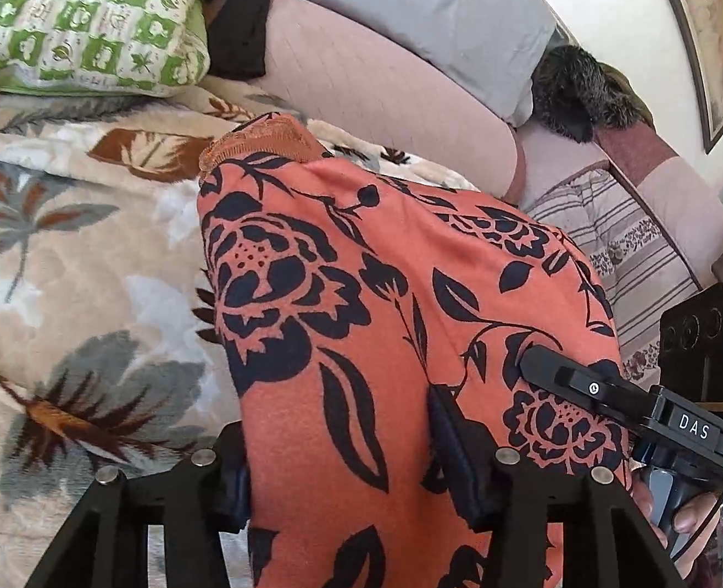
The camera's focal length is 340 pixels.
Depth to the orange floral garment near x=381, y=312, please. Roughly is fine. Answer: 0.11 m, roughly.
How far away from the viewer does the spot at pixel x=102, y=405 sit? Roughly is fine. Answer: Its depth is about 0.14 m.
